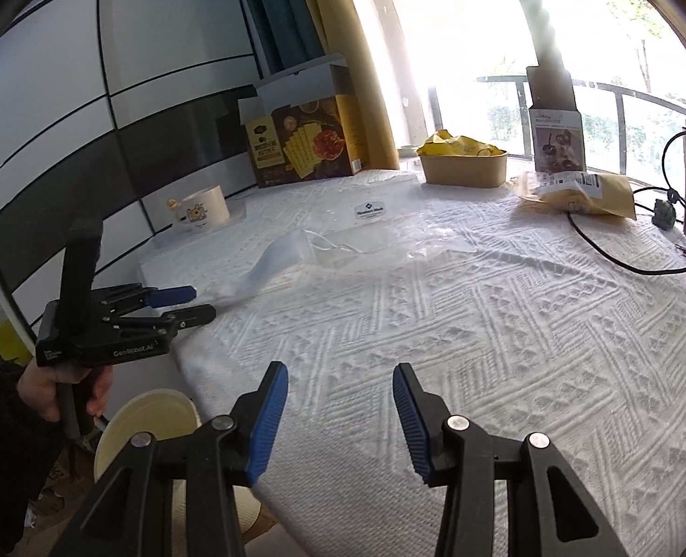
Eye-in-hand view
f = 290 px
Input: Find the depth of the cream trash bin at (149, 423). Give it in cm. Number only.
Output: 36.4
Input: how far past the point at (553, 341) is the point at (386, 296), depth-wise
Give it in cm. Number only.
Output: 8.7
Input: Does the point at (535, 260) or the point at (217, 107) sit farther from the camera?
Output: point at (217, 107)
Input: distance camera the point at (552, 190)
Give it in cm. Number only.
Output: 27.7
Input: How far does the point at (412, 509) lie from the point of view of this shot (cm)? Number only.
Output: 8.7
Input: please estimate depth for the point at (438, 117)
Give it in cm. Number only.
Output: 206.2
